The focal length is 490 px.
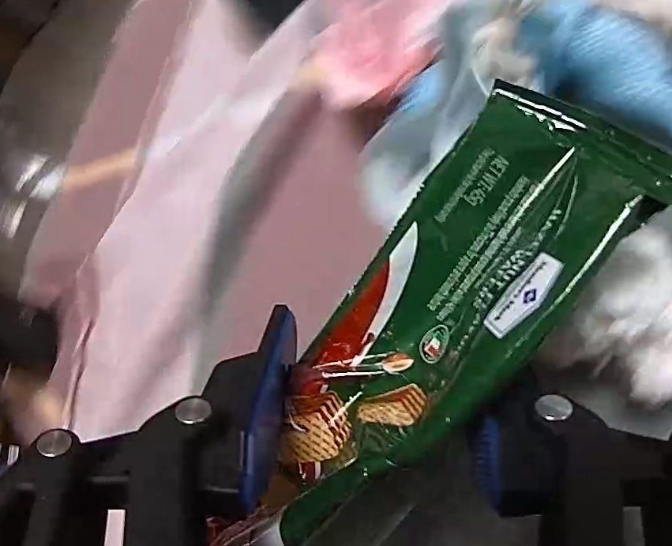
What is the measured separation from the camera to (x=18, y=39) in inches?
122.10

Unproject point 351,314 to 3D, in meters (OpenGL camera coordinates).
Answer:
(0.003, -0.009, -0.102)

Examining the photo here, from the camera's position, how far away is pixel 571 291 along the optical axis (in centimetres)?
7.4

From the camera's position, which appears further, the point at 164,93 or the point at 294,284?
the point at 164,93

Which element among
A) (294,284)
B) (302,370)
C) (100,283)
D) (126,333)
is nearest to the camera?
(302,370)

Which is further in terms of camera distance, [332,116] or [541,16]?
[332,116]

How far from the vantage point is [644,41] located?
119mm

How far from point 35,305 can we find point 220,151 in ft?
0.721

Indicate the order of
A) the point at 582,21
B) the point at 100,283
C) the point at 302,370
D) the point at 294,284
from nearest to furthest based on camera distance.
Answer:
1. the point at 302,370
2. the point at 582,21
3. the point at 294,284
4. the point at 100,283

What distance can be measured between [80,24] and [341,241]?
331.9 centimetres

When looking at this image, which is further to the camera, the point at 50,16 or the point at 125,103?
the point at 50,16

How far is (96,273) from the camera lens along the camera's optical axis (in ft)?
1.008

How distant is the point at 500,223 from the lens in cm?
8.6

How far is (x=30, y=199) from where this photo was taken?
2.294 m

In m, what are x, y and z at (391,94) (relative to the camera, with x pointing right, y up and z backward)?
(0.021, 0.069, -0.178)

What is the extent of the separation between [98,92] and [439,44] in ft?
1.296

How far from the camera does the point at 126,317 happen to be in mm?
278

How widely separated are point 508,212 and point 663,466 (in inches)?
2.20

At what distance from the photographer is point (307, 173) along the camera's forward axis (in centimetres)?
21.7

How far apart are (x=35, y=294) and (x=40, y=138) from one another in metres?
2.571

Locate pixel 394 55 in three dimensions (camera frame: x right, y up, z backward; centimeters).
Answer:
(2.2, 8.4, -17.5)

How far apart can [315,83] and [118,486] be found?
0.195 metres

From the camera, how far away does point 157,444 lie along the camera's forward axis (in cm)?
7.4
